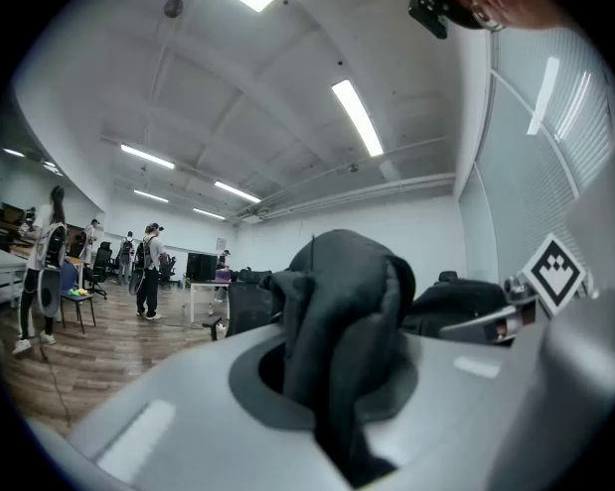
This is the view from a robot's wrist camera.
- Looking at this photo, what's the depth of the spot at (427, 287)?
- 229.7 cm.
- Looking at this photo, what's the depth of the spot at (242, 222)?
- 713.0 cm.
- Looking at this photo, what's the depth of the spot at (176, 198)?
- 475.3 cm.
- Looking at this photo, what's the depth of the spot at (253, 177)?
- 425.3 cm.
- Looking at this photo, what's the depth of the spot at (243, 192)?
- 359.1 cm.
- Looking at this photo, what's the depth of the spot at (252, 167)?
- 357.7 cm.
